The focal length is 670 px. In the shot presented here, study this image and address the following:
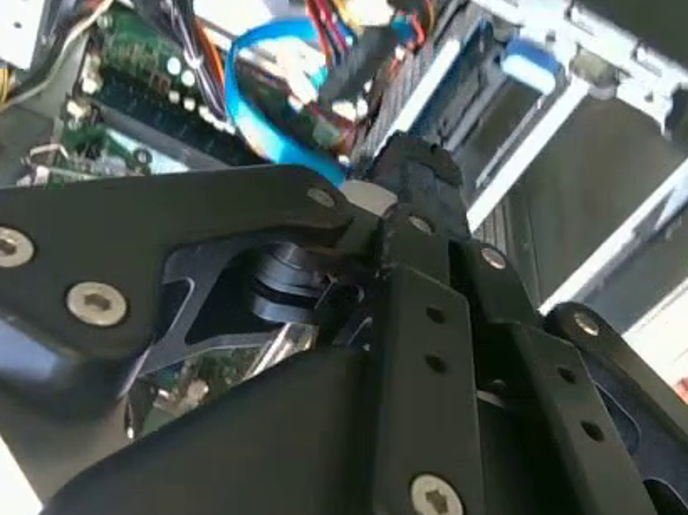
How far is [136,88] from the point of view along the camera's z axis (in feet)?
1.216

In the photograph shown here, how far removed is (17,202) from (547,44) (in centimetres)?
15.3

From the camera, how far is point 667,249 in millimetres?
206

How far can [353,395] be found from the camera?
0.085 metres

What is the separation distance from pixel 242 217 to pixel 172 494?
4.7cm

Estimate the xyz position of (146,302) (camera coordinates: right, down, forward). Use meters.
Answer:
(-0.023, 0.005, 0.080)

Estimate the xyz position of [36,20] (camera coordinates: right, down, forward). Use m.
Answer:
(-0.094, -0.072, 0.200)

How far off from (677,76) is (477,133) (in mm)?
62

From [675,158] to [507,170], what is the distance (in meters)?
0.054

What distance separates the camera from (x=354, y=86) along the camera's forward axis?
0.175m

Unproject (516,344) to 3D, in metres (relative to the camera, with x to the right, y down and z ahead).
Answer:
(0.027, 0.013, 0.103)

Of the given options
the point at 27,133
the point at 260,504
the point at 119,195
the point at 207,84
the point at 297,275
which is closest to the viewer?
the point at 260,504

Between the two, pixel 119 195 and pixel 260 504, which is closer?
pixel 260 504

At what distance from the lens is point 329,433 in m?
0.079

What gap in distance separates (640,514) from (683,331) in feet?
1.406

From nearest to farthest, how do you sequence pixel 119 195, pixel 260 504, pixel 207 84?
pixel 260 504, pixel 119 195, pixel 207 84

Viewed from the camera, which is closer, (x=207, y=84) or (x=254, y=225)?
(x=254, y=225)

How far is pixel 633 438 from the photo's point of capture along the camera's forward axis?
0.354 feet

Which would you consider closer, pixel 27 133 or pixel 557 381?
pixel 557 381

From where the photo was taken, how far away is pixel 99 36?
13.99 inches

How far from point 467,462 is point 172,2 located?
0.256m

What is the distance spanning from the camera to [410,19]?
24.7 cm

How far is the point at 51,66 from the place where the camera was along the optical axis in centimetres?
37.1
